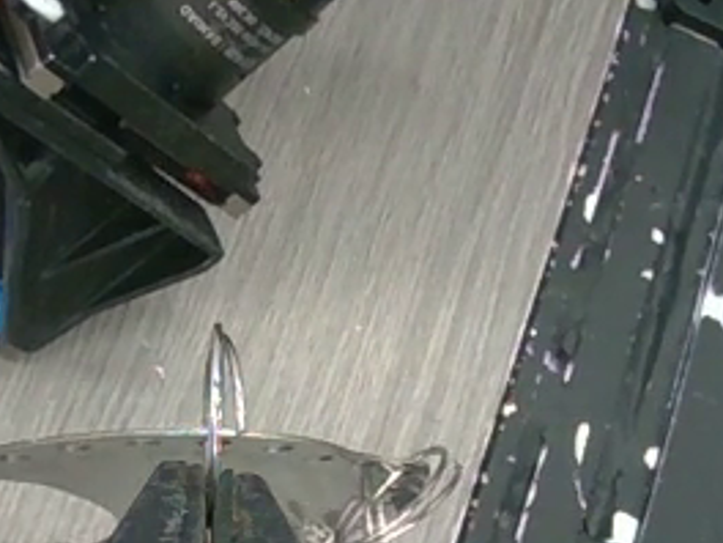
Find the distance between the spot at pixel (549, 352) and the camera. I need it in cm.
It's about 44.2cm away.

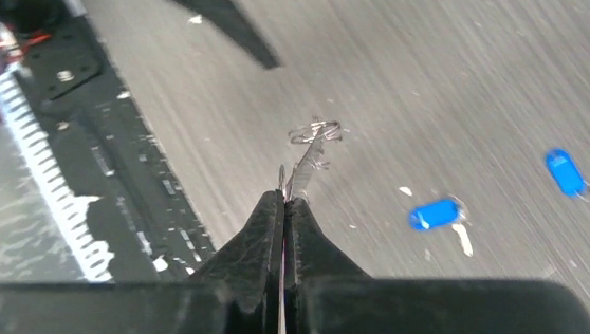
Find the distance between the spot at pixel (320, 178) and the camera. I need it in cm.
It's about 45.8cm away.

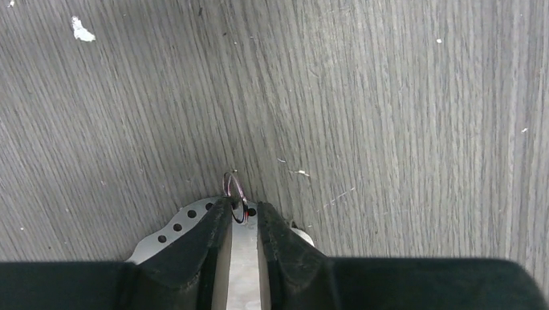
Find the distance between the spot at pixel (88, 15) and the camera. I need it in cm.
It's about 12.7cm away.

